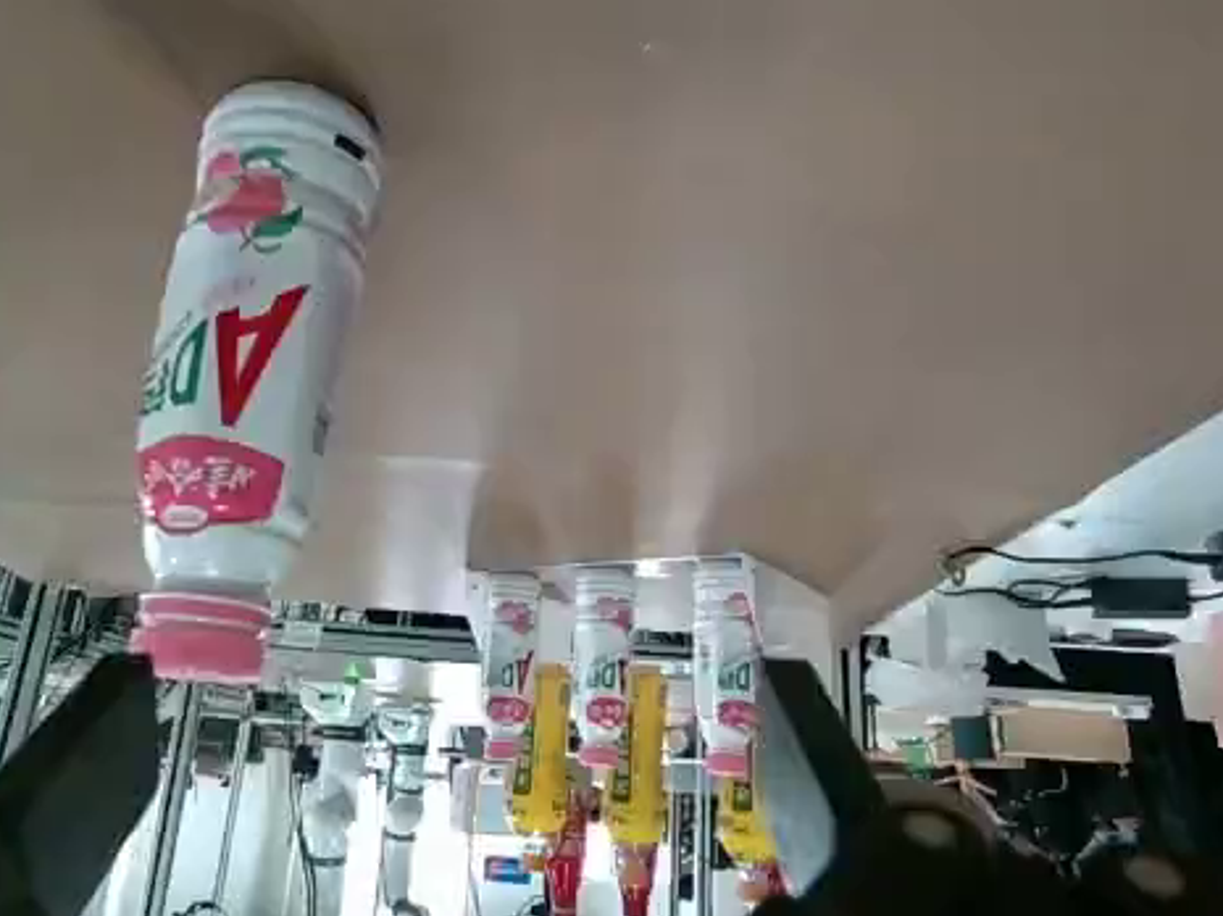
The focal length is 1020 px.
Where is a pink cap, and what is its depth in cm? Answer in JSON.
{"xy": [193, 635], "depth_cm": 30.1}
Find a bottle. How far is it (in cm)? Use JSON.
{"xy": [264, 275], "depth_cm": 32.9}
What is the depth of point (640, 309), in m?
0.510
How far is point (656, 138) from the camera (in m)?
0.378
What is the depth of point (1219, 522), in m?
0.791
